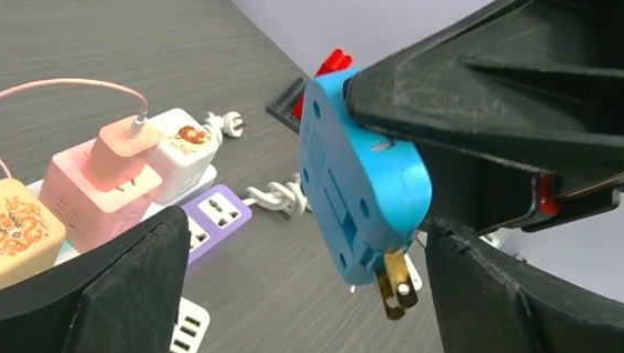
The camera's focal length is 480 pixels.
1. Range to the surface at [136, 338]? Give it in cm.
10.6 centimeters
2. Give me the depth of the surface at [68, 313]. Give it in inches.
3.0 inches
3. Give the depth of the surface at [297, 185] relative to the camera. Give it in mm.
538 millimeters
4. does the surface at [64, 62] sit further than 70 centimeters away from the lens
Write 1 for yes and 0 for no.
0
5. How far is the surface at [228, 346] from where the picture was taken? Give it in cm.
40.9 centimeters
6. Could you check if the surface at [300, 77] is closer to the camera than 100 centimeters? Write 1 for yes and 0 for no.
1
